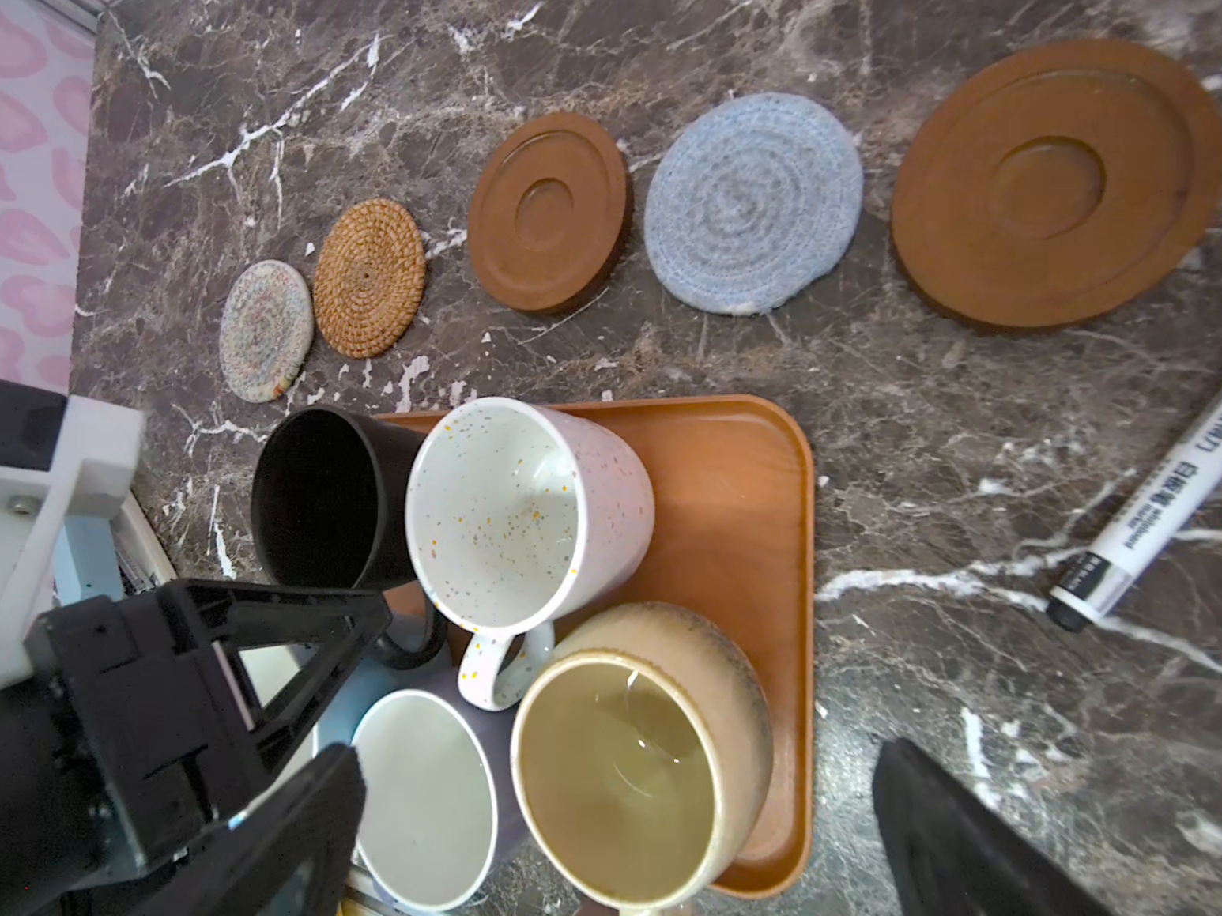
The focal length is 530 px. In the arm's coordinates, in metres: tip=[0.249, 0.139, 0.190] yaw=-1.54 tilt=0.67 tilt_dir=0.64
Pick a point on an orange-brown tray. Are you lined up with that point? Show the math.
Orange-brown tray: pixel (746, 501)
Going straight down, the gripper lands at: (767, 608)
Error right in the picture ~ -0.010 m
Error up in the picture ~ 0.048 m
Picture right, in the arm's axes = (cos(yaw), sin(yaw)) = (cos(-1.54), sin(-1.54)) = (0.031, -1.000)
Picture up, in the arm's axes = (-sin(yaw), cos(yaw)) = (1.000, 0.031)
Move = error right * picture right + error up * picture up = -0.010 * (0.031, -1.000) + 0.048 * (1.000, 0.031) = (0.048, 0.011) m
Target = tip + move = (0.249, 0.139) + (0.048, 0.011) = (0.297, 0.150) m
Distance to move = sqrt(0.048**2 + 0.011**2) = 0.049 m
Lined up (within 0.02 m)? 0.049 >= 0.02, so no
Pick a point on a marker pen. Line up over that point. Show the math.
Marker pen: pixel (1207, 461)
Going straight down, the gripper lands at: (767, 608)
Error right in the picture ~ 0.155 m
Error up in the picture ~ 0.062 m
Picture right, in the arm's axes = (cos(yaw), sin(yaw)) = (cos(-1.54), sin(-1.54)) = (0.031, -1.000)
Picture up, in the arm's axes = (-sin(yaw), cos(yaw)) = (1.000, 0.031)
Move = error right * picture right + error up * picture up = 0.155 * (0.031, -1.000) + 0.062 * (1.000, 0.031) = (0.067, -0.153) m
Target = tip + move = (0.249, 0.139) + (0.067, -0.153) = (0.316, -0.014) m
Distance to move = sqrt(0.067**2 + (-0.153)**2) = 0.167 m
Lined up to begin with (within 0.02 m)? 0.167 >= 0.02, so no
